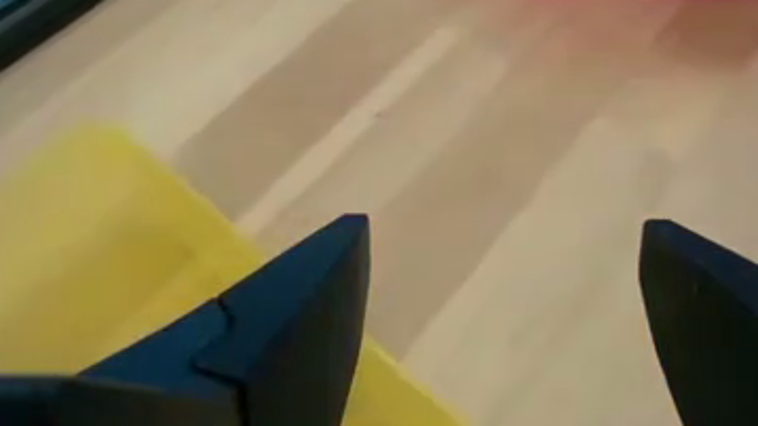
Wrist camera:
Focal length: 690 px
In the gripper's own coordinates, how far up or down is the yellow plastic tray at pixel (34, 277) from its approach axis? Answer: The up/down offset of the yellow plastic tray at pixel (34, 277) from the tool axis, in the gripper's frame, is 95 mm down.
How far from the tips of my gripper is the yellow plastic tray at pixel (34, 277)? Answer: The distance from the fingertips to the yellow plastic tray at pixel (34, 277) is 242 mm.
